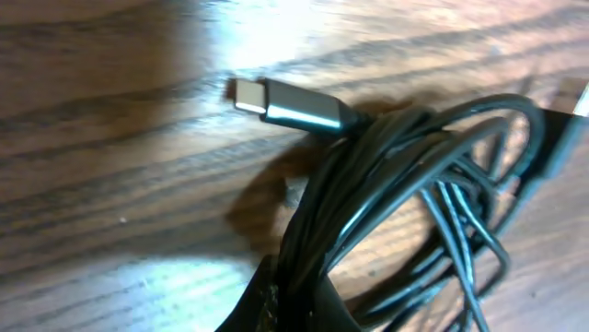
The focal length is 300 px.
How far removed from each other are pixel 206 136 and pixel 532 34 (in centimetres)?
12.5

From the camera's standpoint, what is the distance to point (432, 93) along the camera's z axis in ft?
0.338

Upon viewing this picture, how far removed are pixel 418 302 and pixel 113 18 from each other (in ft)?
0.507

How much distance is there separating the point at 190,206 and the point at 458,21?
0.101 meters

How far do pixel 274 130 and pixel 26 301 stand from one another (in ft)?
0.252

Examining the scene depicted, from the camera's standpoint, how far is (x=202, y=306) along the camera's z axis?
0.321 feet

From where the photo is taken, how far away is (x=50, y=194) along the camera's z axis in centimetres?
6.8

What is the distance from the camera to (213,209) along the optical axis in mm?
86

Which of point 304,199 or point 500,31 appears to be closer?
point 304,199

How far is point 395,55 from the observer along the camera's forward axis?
91 mm

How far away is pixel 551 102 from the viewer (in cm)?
13.4

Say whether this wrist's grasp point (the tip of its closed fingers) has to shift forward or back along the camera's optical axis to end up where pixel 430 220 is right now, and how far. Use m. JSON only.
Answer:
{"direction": "forward", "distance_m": 0.035}

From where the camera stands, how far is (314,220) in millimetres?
79

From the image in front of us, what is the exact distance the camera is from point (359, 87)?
0.090m

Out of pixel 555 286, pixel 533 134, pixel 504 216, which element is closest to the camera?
pixel 533 134

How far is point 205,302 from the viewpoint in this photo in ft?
0.322

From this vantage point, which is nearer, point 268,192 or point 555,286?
point 268,192

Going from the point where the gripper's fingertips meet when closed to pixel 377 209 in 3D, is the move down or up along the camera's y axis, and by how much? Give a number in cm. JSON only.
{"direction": "up", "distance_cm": 2.3}

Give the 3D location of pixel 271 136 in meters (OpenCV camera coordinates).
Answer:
(-0.007, -0.009, 0.085)

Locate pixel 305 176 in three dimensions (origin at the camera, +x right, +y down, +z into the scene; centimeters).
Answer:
(0.3, 0.3, 9.5)

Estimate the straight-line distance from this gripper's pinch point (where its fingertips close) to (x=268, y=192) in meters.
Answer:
0.027

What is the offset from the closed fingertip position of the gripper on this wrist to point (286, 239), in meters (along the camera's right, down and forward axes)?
(-0.001, -0.014, -0.014)

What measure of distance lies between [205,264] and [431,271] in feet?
0.329

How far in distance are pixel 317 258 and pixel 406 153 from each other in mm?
35

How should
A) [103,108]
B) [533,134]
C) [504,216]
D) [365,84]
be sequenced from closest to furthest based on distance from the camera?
1. [103,108]
2. [365,84]
3. [533,134]
4. [504,216]

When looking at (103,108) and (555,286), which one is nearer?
(103,108)

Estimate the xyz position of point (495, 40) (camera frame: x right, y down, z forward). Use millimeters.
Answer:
(71, -45, 106)
